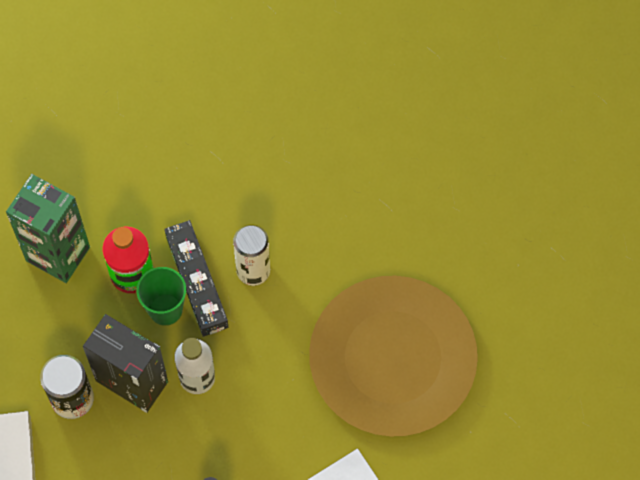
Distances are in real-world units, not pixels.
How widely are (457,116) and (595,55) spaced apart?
256 mm

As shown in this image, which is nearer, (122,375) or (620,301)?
(122,375)

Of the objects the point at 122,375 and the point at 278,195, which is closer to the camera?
the point at 122,375

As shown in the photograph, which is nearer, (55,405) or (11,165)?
(55,405)

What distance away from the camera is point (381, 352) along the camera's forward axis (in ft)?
9.39

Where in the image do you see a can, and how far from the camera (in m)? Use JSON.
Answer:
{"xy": [67, 386], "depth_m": 2.717}

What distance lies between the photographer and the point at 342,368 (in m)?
2.85

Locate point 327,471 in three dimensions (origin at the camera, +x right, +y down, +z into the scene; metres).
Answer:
(0.011, 0.349, 2.793)

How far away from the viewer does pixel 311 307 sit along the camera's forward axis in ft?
9.49

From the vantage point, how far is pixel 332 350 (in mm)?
2856

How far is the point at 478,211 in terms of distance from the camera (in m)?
2.95

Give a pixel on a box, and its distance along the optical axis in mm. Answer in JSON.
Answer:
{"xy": [196, 278], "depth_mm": 2868}

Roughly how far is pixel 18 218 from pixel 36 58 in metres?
0.42

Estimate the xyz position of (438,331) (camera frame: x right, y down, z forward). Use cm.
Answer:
(18.4, 14.2, 287.2)

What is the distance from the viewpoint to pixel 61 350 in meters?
2.87

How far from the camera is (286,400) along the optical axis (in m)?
2.84

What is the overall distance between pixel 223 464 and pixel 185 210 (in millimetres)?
420

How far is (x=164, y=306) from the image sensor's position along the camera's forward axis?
9.473 feet

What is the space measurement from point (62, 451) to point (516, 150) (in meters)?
0.87
